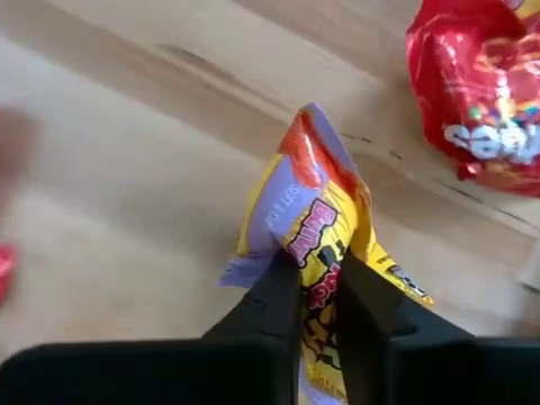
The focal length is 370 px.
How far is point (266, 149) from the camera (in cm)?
13.2
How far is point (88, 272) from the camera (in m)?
0.130
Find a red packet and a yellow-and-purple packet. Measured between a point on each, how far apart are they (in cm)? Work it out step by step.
Red packet: pixel (507, 73), depth ≈ 11.7 cm
Yellow-and-purple packet: pixel (307, 218), depth ≈ 9.2 cm
Gap across the image ≈ 8.1 cm
Depth gap = 11.7 - 9.2 = 2.5 cm
Total distance = sqrt(gap across the image^2 + depth gap^2) = sqrt(8.1^2 + 2.5^2) = 8.5 cm
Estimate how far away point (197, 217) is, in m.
0.132
